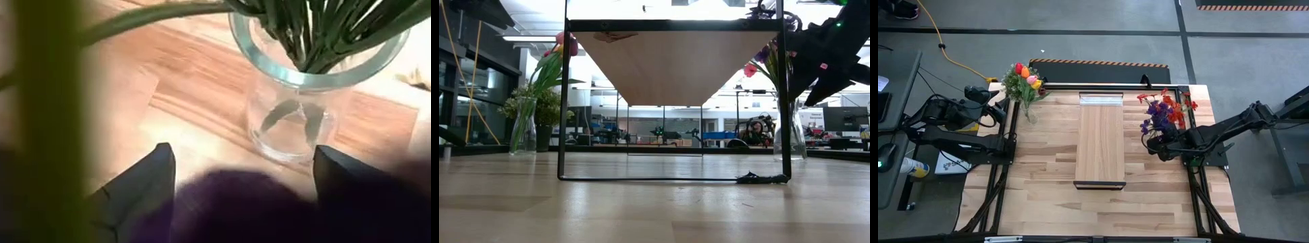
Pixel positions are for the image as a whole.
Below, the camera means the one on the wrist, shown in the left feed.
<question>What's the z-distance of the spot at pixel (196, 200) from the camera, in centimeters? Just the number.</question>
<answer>22.3</answer>
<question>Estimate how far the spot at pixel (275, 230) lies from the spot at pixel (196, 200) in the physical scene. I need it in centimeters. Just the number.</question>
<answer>5.3</answer>
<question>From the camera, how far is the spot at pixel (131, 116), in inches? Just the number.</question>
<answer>9.6</answer>
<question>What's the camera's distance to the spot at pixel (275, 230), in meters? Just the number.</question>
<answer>0.211</answer>
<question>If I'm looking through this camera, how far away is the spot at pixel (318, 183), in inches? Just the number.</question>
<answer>4.1</answer>
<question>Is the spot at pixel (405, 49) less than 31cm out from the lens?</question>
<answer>Yes</answer>
